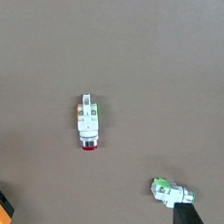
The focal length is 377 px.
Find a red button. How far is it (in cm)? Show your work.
Position in the image: (87, 122)
Edges: (88, 93), (88, 149)
Apparent size = 149 - 93 = 56 px
Physical size ~ 8.4 cm
Depth = focal length * physical size / apparent size = 377 * 8.4 / 56 = 56.6 cm
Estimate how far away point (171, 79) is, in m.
0.582
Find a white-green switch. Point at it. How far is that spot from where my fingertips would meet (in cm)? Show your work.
Where the fingertips would meet: pixel (64, 213), depth ~ 16.4 cm
White-green switch: pixel (172, 194), depth ~ 56.7 cm
Ahead = object depth - fingertip depth = 56.7 - 16.4 = 40.3 cm
Right of the fingertips ~ 13.8 cm
Down from the fingertips ~ 12.4 cm
Straight-line distance = sqrt(ahead**2 + right**2 + down**2) = sqrt(40.3**2 + 13.8**2 + 12.4**2) = 44.4 cm
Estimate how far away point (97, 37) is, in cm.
57.3
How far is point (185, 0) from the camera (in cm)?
56.7
